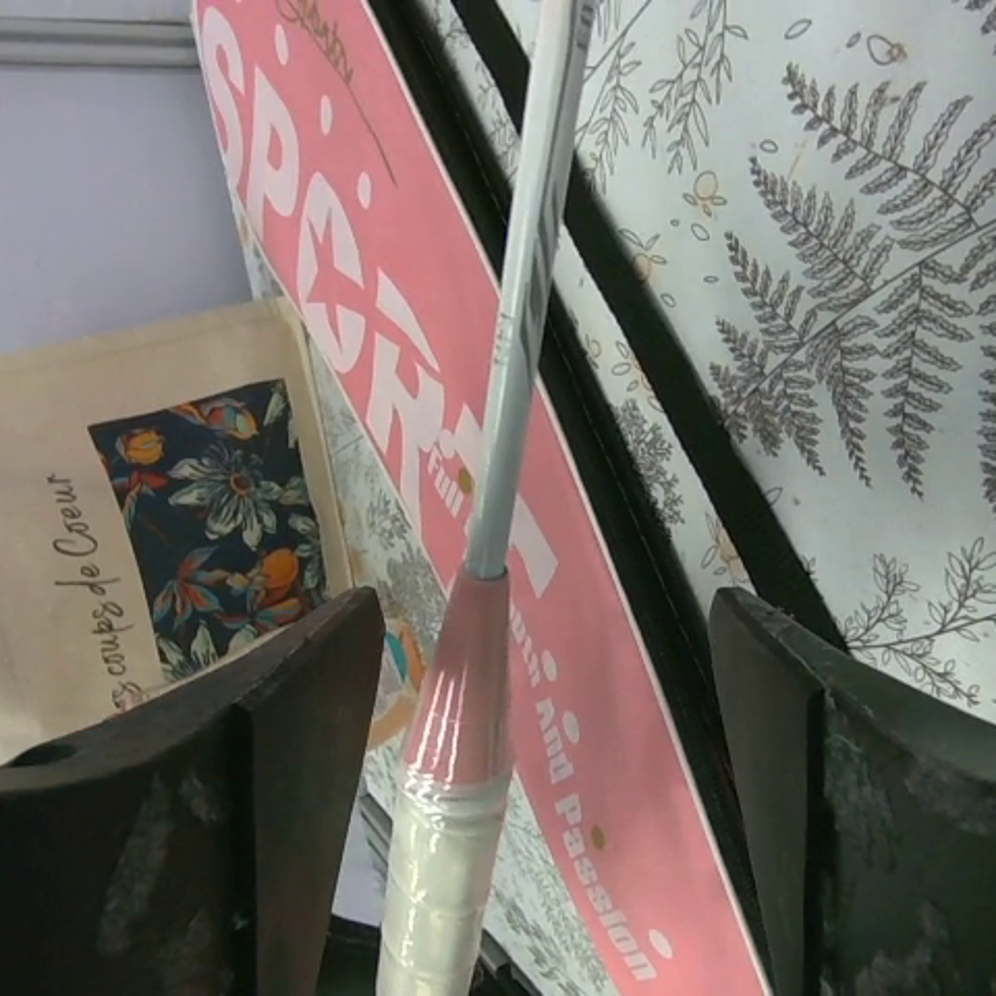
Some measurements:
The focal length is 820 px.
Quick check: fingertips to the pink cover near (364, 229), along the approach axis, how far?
about 10.0 in

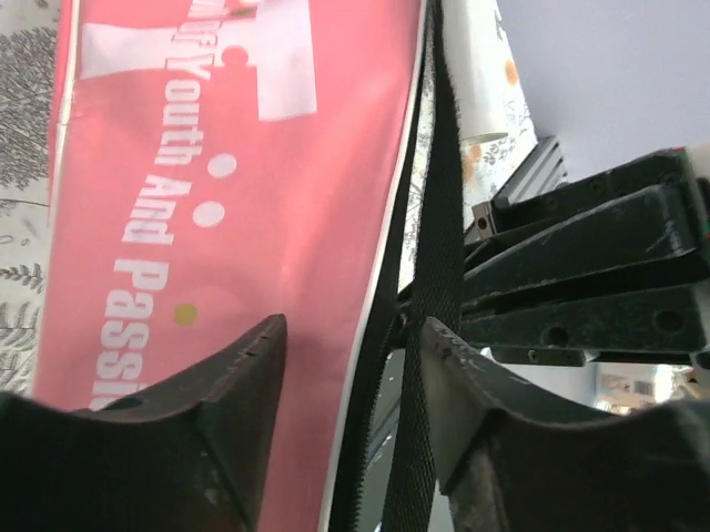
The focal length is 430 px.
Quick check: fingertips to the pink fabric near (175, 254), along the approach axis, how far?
about 1.4 in

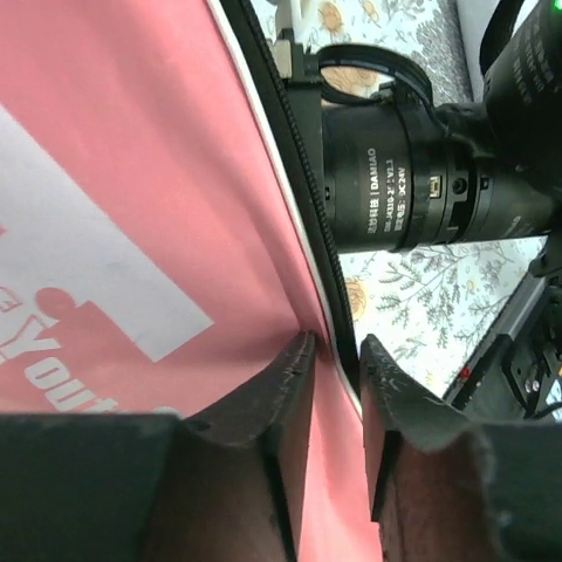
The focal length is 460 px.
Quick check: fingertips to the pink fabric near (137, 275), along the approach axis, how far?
about 0.3 in

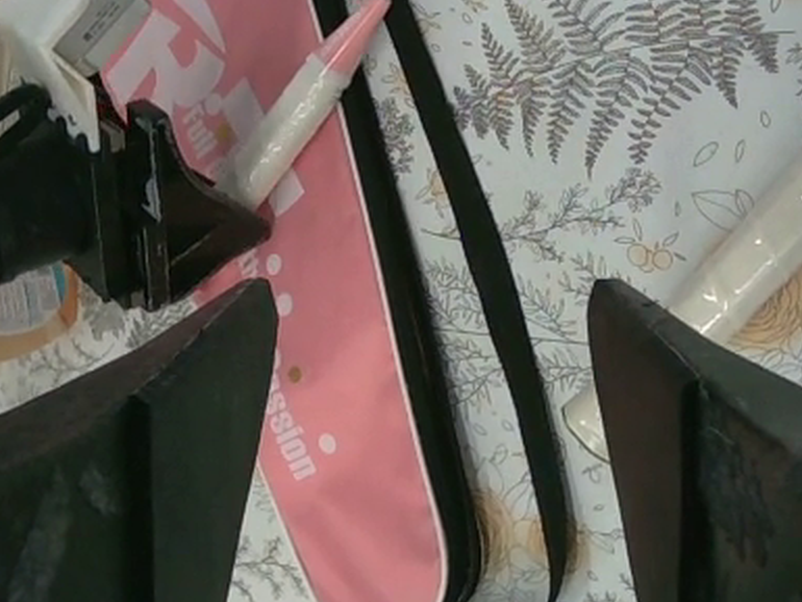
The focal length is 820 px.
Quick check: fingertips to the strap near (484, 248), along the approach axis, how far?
about 5.7 in

